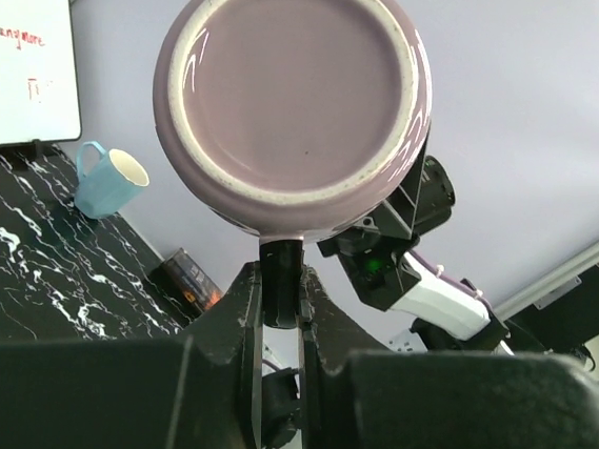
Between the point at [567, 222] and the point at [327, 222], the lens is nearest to the point at [327, 222].
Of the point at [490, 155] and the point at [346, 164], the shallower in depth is the point at [346, 164].
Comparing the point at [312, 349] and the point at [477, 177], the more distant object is the point at [477, 177].
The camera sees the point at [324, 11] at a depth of 11.9 centimetres.
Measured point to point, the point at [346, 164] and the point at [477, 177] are 78.2 centimetres apart.
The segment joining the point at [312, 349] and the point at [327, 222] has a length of 4.9 centimetres.
